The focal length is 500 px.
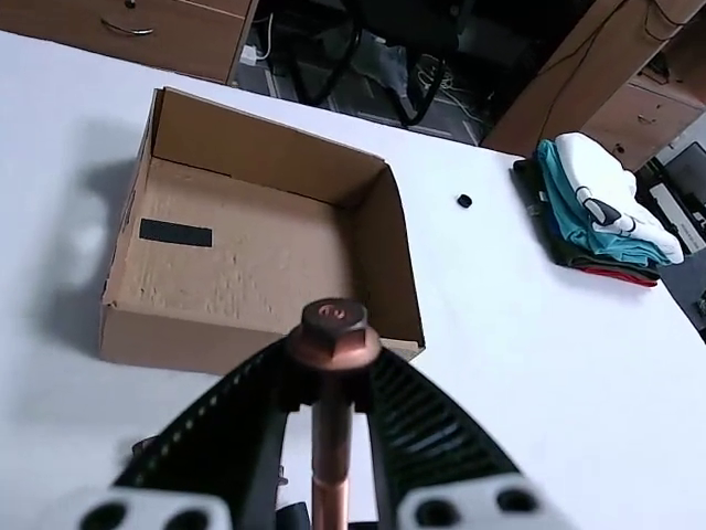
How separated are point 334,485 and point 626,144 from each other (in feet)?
7.82

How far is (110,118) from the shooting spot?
1.382ft

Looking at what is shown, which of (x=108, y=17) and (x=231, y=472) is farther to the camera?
(x=108, y=17)

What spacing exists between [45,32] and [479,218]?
1.23 meters

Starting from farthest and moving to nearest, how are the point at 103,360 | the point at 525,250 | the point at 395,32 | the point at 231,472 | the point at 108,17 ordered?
1. the point at 395,32
2. the point at 108,17
3. the point at 525,250
4. the point at 103,360
5. the point at 231,472

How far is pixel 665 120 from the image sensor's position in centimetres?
205.3

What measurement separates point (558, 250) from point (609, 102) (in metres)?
1.62

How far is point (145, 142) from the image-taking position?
0.35m

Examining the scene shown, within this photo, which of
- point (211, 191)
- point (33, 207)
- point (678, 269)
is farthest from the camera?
point (678, 269)

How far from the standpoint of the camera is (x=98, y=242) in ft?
1.13

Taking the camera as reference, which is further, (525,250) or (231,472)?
(525,250)

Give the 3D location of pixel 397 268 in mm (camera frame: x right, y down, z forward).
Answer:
(35, 3, 397)

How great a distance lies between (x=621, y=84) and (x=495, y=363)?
70.63 inches

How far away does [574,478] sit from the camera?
39.5cm

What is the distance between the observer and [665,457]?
17.95 inches

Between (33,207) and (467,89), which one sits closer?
(33,207)

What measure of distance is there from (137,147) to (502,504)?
41.6 cm

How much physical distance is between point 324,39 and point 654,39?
137.2 cm

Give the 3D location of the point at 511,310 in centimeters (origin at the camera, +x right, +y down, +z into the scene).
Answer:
(15.5, 4.5, 49.0)

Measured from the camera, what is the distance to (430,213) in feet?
1.76

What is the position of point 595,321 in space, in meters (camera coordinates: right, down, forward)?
(0.260, 0.061, 0.540)

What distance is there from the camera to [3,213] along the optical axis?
32.8 cm

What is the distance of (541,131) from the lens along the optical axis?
2.16 meters
